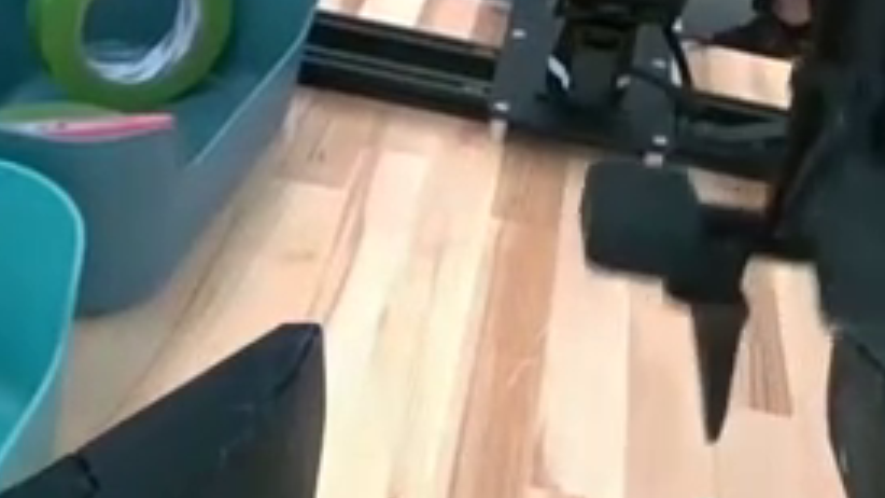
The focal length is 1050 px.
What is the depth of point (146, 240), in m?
0.497
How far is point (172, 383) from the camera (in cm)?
48.9
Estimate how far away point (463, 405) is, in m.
0.508
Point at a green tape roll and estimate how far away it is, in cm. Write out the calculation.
Pixel: (127, 82)
Endpoints: (30, 12), (230, 12)
Size in pixels = 230 − 30 = 200 px
Real size ≈ 12.0 cm
Distance = focal length × real size / size in pixels = 1050 × 12.0 / 200 = 63.0 cm
